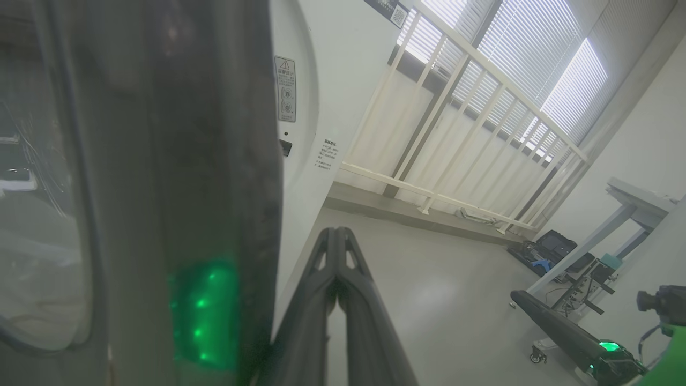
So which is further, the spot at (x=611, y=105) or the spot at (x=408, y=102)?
spot at (x=611, y=105)
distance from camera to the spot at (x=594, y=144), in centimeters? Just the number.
221
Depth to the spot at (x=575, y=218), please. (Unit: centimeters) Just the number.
226
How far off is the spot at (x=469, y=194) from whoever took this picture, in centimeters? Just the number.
203
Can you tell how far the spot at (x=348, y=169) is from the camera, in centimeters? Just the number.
160
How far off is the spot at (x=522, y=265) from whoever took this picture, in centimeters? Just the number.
207
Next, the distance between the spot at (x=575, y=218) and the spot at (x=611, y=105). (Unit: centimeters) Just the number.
102
